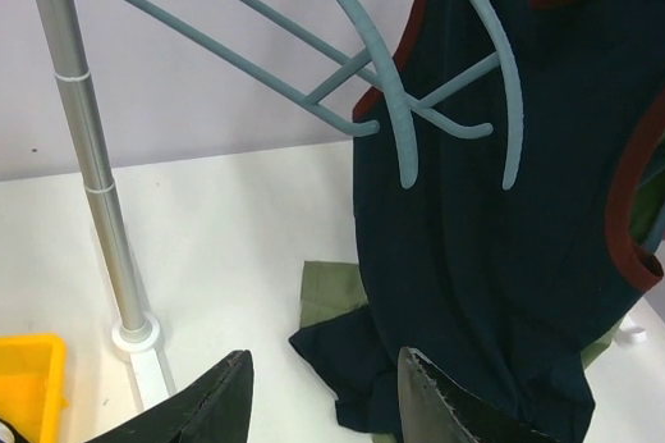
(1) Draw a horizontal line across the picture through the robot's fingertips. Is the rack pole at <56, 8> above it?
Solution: Yes.
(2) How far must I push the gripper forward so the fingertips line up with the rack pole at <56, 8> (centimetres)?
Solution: About 22 cm, forward only.
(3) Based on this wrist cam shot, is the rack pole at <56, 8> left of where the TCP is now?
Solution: Yes.
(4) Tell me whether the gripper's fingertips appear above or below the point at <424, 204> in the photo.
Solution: In the photo, the gripper's fingertips are below the point at <424, 204>.
